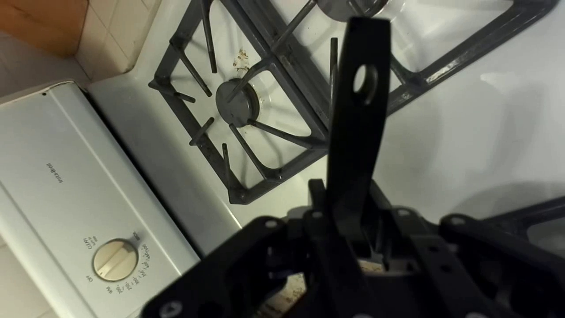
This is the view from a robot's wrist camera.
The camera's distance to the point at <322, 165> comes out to 43.7 cm.
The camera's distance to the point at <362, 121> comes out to 12.3 cm.
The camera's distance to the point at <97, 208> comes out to 45.9 cm.
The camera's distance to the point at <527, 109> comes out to 27.2 cm.
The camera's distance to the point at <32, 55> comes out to 58.4 cm.
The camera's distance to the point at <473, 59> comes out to 27.6 cm.
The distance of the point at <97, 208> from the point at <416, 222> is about 46.3 cm.
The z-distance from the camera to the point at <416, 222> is 12.1 cm.
